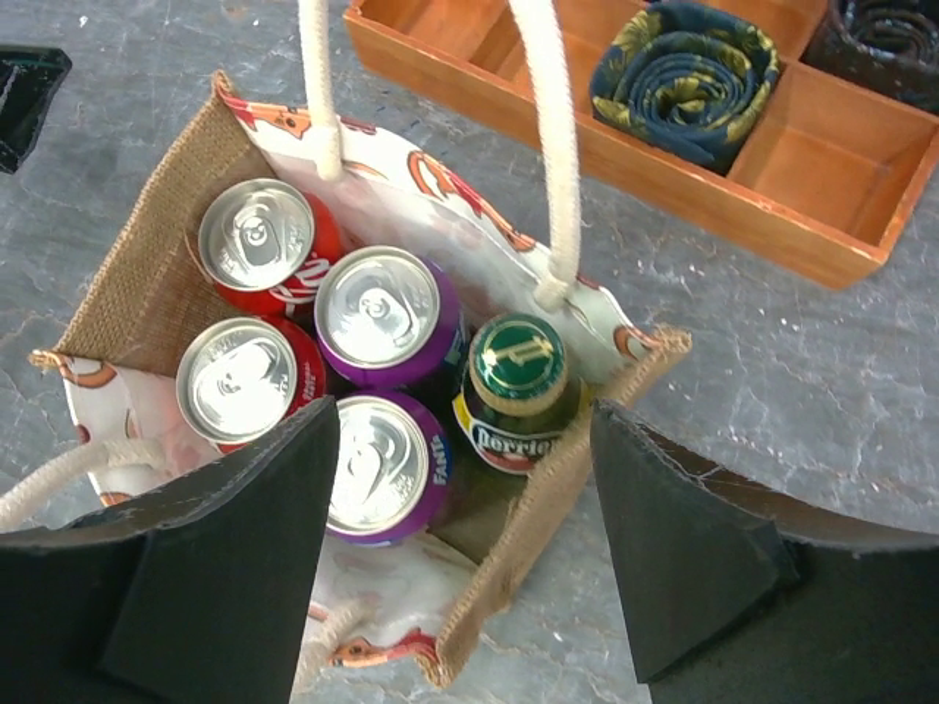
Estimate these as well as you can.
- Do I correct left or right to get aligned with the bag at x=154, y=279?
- Left
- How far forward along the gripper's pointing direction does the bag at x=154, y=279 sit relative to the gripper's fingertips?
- 97 mm
